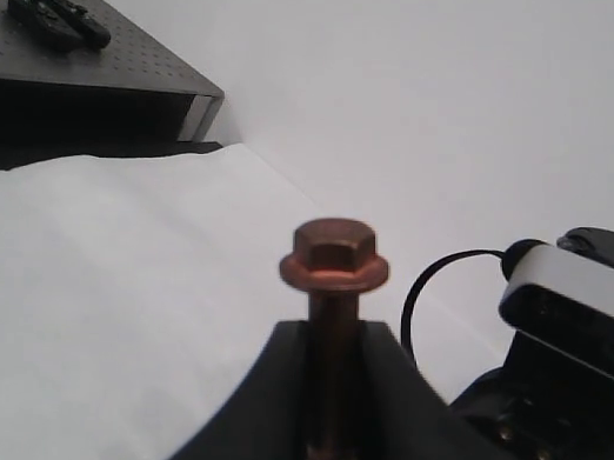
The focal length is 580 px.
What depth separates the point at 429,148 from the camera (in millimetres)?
723

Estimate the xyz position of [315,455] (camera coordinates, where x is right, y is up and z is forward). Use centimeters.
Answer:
(0.2, -4.3, 11.4)

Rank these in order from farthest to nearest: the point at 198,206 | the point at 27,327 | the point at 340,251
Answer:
the point at 198,206, the point at 27,327, the point at 340,251

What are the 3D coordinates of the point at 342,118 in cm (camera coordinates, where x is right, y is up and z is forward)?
(4.8, 15.0, 77.1)

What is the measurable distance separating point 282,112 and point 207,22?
0.17 m

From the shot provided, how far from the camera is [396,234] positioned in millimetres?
767

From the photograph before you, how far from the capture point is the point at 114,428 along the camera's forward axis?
35.0cm

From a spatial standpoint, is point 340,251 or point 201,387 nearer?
point 340,251

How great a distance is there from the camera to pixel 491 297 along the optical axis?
0.72 meters

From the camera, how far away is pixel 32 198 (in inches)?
19.32

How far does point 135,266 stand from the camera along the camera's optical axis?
1.598 ft

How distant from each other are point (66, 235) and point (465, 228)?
0.46m

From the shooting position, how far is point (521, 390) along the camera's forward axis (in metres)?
0.21

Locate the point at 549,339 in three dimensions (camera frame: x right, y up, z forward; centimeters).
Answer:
(7.8, -3.5, 18.6)

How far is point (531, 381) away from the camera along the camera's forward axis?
211mm

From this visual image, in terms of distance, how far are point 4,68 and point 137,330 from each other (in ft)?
0.93

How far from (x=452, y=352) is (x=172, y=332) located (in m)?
0.35

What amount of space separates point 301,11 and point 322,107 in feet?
0.43

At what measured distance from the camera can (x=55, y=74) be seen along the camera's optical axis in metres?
0.58

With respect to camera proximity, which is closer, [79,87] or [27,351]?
[27,351]

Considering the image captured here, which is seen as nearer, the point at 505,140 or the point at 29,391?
the point at 29,391

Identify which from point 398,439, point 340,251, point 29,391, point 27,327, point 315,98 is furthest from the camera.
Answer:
point 315,98

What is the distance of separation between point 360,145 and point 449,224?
157 millimetres
